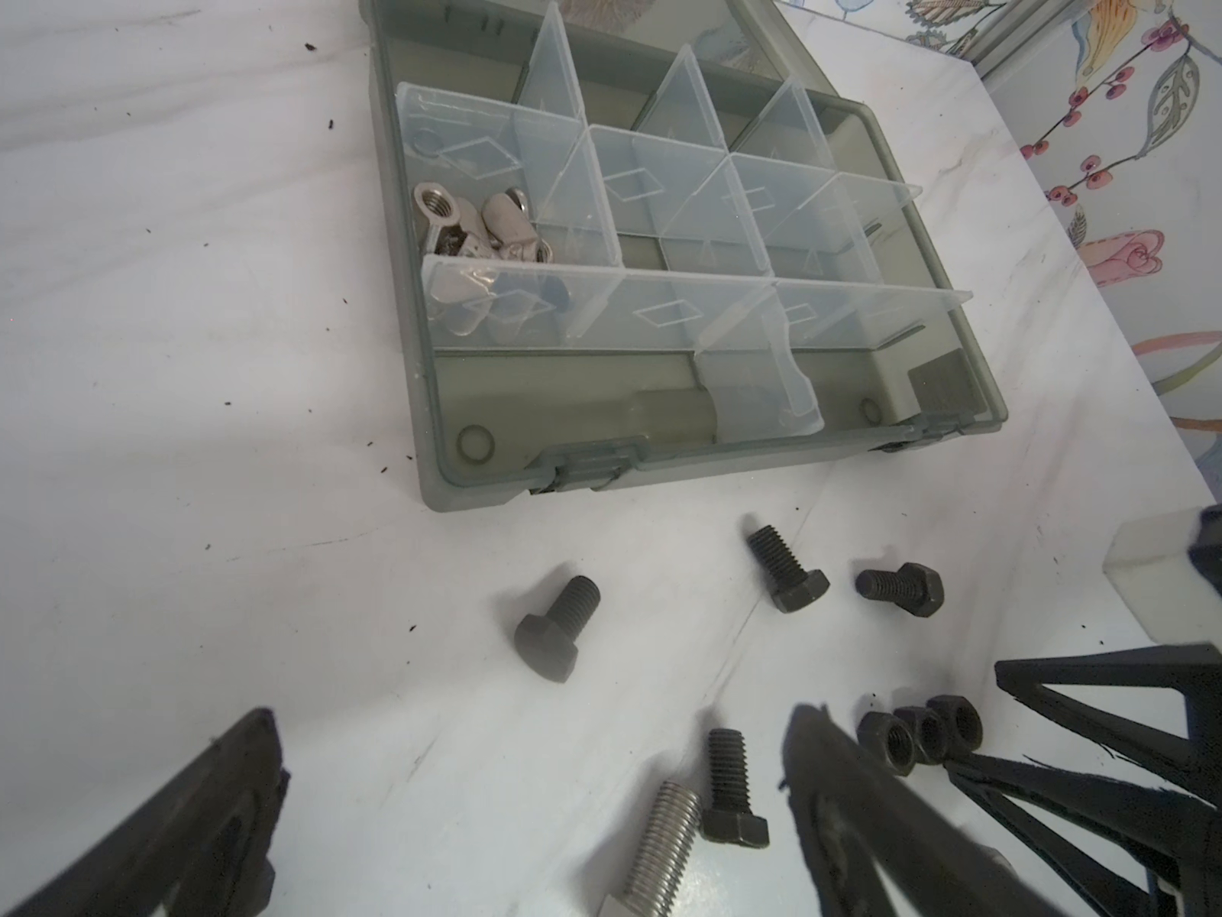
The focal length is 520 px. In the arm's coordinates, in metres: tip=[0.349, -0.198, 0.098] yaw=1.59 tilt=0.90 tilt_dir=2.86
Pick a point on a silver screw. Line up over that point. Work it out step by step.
Silver screw: pixel (651, 886)
Where the gripper would land: (435, 707)
Offset right in the image ≈ 0.069 m
Offset up in the image ≈ -0.049 m
Image right, in the arm's axes = (cos(yaw), sin(yaw)) = (cos(1.59), sin(1.59)) = (-0.019, 1.000)
Image up, in the arm's axes = (-sin(yaw), cos(yaw)) = (-1.000, -0.019)
Move = offset right · image right + offset up · image up = 0.069 · (-0.019, 1.000) + (-0.049) · (-1.000, -0.019) = (0.048, 0.070) m
Goal = tip + move = (0.349, -0.198) + (0.048, 0.070) = (0.397, -0.128) m
Distance to move = √(0.048² + 0.070²) = 0.085 m
Lined up to begin with (within 0.02 m)? 0.085 ≥ 0.02, so no
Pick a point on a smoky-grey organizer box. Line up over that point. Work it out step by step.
Smoky-grey organizer box: pixel (636, 345)
Where the gripper would land: (435, 707)
Offset right in the image ≈ 0.085 m
Offset up in the image ≈ 0.143 m
Image right, in the arm's axes = (cos(yaw), sin(yaw)) = (cos(1.59), sin(1.59)) = (-0.019, 1.000)
Image up, in the arm's axes = (-sin(yaw), cos(yaw)) = (-1.000, -0.019)
Move = offset right · image right + offset up · image up = 0.085 · (-0.019, 1.000) + 0.143 · (-1.000, -0.019) = (-0.145, 0.082) m
Goal = tip + move = (0.349, -0.198) + (-0.145, 0.082) = (0.204, -0.116) m
Distance to move = √((-0.145)² + 0.082²) = 0.167 m
Lined up to begin with (within 0.02 m)? 0.167 ≥ 0.02, so no
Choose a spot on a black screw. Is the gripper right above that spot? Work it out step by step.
Black screw: pixel (799, 587)
Where the gripper would land: (435, 707)
Offset right in the image ≈ 0.151 m
Offset up in the image ≈ 0.040 m
Image right, in the arm's axes = (cos(yaw), sin(yaw)) = (cos(1.59), sin(1.59)) = (-0.019, 1.000)
Image up, in the arm's axes = (-sin(yaw), cos(yaw)) = (-1.000, -0.019)
Move = offset right · image right + offset up · image up = 0.151 · (-0.019, 1.000) + 0.040 · (-1.000, -0.019) = (-0.043, 0.150) m
Goal = tip + move = (0.349, -0.198) + (-0.043, 0.150) = (0.306, -0.048) m
Distance to move = √((-0.043)² + 0.150²) = 0.156 m
Lined up (within 0.02 m)? 0.156 ≥ 0.02, so no
